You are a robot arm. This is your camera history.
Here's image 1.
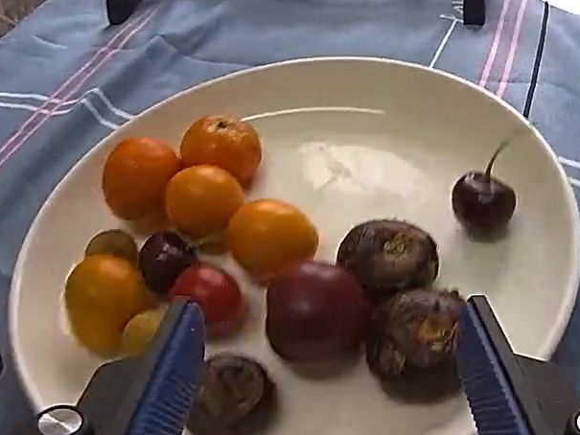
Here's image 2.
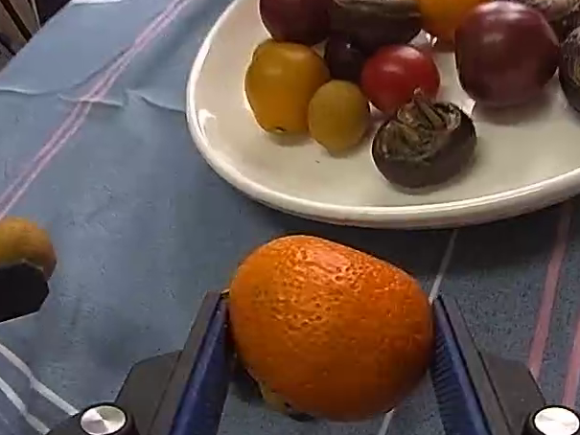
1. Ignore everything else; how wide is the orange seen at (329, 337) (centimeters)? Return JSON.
{"estimate_cm": 4.3}
